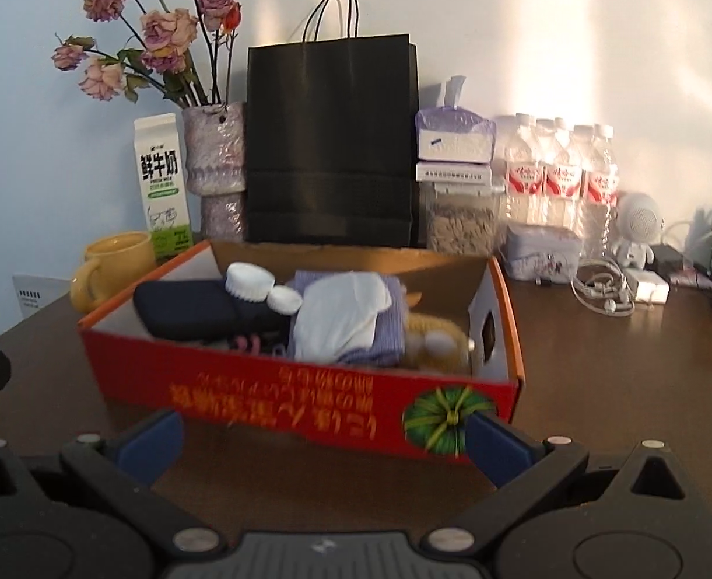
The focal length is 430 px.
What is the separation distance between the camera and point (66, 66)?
0.56 meters

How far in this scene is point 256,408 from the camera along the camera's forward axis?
28.2 cm

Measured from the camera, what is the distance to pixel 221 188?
658 millimetres

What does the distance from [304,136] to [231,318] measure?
37.8cm

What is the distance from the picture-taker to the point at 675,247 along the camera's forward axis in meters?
0.61

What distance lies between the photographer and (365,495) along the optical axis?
0.25 metres

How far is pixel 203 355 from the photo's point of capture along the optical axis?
0.890 ft

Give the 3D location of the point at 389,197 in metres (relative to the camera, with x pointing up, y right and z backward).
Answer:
(0.129, 0.048, -0.602)

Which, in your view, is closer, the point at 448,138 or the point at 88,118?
the point at 448,138

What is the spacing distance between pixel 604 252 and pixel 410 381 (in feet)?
1.78

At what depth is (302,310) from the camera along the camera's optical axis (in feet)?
1.17

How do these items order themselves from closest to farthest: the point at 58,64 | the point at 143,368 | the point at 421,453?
the point at 421,453
the point at 143,368
the point at 58,64

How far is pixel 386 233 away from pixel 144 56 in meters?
0.44

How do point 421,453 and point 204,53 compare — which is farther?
point 204,53

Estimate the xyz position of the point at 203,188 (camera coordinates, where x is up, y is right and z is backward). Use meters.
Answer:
(0.166, -0.243, -0.657)

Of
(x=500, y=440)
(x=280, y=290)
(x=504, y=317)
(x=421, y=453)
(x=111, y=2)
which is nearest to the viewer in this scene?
(x=500, y=440)

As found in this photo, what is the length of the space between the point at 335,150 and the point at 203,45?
0.32 meters

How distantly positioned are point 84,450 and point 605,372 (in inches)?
16.53

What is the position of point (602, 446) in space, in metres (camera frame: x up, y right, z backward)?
(-0.115, 0.189, -0.275)

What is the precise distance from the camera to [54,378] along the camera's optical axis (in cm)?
34.6

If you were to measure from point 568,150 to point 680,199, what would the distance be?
24.0 centimetres

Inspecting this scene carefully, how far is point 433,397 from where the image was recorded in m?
0.25

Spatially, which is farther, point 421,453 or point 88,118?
point 88,118
